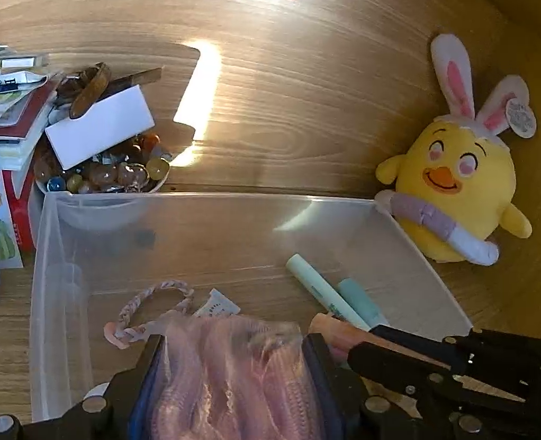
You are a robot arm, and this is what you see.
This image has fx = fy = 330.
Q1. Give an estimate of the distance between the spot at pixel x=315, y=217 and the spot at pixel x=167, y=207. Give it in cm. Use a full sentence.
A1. Going straight from the spot at pixel x=315, y=217 to the spot at pixel x=167, y=207 covers 11.7 cm.

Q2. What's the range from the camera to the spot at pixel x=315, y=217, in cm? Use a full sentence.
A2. Looking through the camera, the spot at pixel x=315, y=217 is about 25.5 cm away.

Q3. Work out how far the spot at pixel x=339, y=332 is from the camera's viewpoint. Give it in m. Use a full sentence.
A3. Measured from the camera, the spot at pixel x=339, y=332 is 0.157 m away.

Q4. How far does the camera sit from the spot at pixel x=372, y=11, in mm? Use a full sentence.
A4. The distance between the lens and the spot at pixel x=372, y=11 is 274 mm.

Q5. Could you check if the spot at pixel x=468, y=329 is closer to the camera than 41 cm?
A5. yes

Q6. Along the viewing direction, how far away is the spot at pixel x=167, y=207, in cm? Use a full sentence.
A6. Along the camera's viewing axis, the spot at pixel x=167, y=207 is 19.3 cm out.

